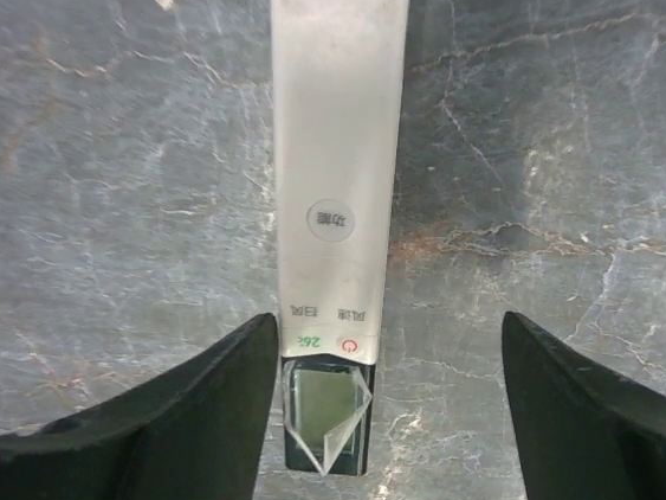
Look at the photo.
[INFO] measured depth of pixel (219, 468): 10.1cm
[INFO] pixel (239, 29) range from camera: 13.5cm
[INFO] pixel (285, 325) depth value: 14.6cm
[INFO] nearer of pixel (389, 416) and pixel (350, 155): Pixel (350, 155)
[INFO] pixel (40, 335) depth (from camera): 19.8cm
